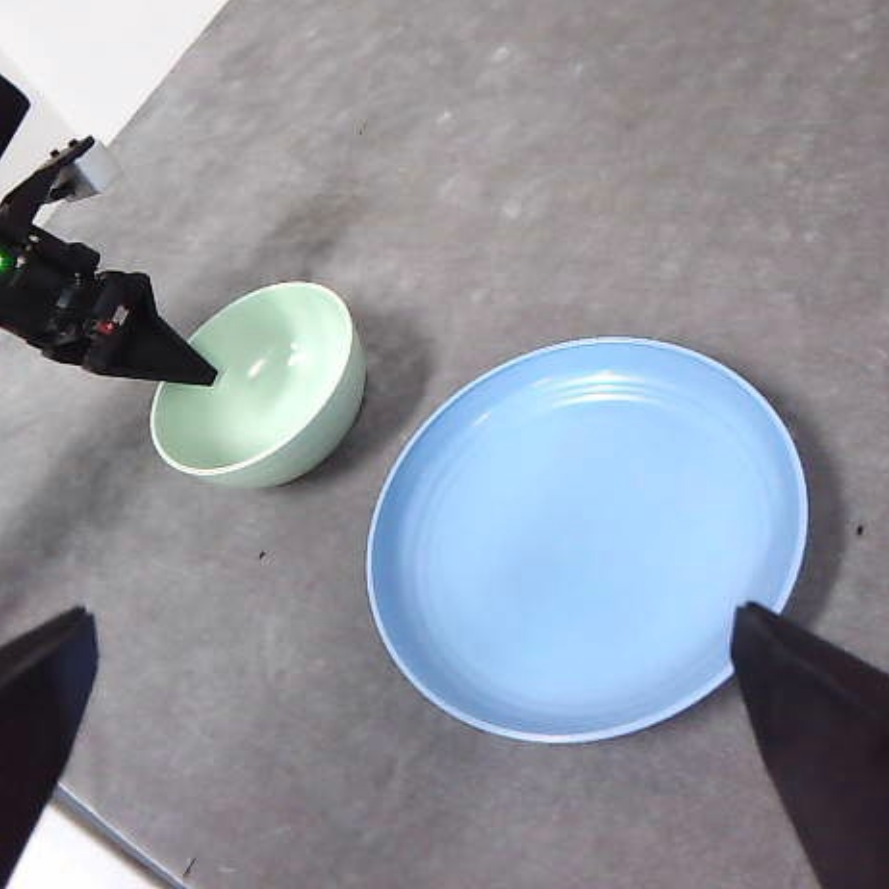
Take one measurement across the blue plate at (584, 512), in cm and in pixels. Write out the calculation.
True size: about 19.4 cm
Opposite edges: (449, 712), (720, 364)
Apparent size = sqrt((720 - 449)^2 + (712 - 364)^2) = 441 px
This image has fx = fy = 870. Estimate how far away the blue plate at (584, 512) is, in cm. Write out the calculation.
Depth = focal length * true size / apparent size = 870 * 19.4 / 441 = 38.3 cm
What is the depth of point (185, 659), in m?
0.466
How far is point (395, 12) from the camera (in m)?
0.765
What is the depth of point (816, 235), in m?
0.440
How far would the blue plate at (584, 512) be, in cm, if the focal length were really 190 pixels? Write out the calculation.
Depth = focal length * true size / apparent size = 190 * 19.4 / 441 = 8.4 cm
